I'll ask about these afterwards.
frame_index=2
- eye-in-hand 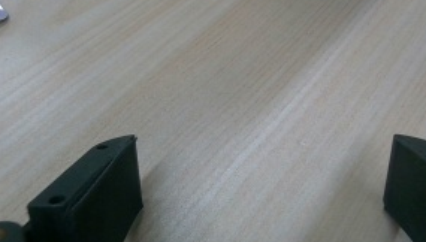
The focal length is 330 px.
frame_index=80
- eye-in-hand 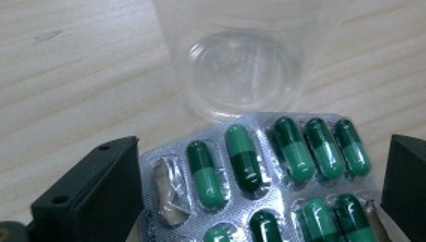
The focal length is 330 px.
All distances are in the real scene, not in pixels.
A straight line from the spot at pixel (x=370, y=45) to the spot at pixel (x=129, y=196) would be 0.116 m long.
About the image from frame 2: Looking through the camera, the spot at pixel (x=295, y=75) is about 0.127 m away.
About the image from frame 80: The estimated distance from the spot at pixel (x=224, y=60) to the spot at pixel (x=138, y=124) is 0.043 m.
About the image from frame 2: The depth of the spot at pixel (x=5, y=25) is 0.149 m.
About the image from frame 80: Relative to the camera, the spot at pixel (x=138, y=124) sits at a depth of 0.120 m.
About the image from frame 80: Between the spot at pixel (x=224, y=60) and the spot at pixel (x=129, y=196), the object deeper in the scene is the spot at pixel (x=224, y=60).
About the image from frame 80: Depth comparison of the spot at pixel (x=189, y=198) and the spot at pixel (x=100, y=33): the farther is the spot at pixel (x=100, y=33).
